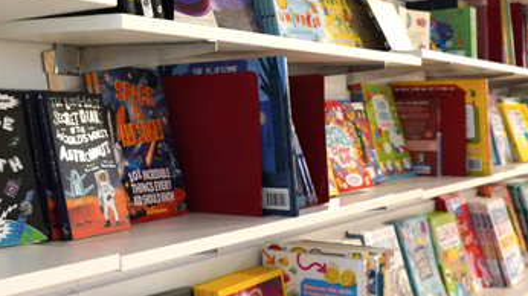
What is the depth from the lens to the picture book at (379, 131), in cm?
227.0
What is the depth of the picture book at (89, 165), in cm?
119.3
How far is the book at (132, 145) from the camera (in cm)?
139.3
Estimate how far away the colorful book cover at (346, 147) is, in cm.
195.4
